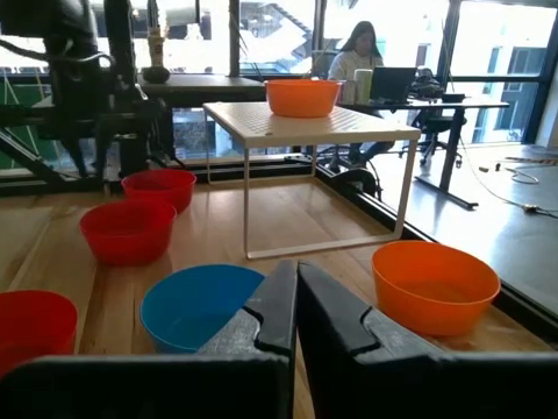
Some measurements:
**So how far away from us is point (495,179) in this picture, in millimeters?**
It's about 3359 mm away.

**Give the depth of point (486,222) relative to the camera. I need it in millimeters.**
About 2524 mm.

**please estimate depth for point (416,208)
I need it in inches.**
Roughly 107.5 in from the viewpoint.

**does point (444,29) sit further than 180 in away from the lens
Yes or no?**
no

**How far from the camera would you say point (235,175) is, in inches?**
Looks like 30.8 in.

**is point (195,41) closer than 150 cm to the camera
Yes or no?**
no

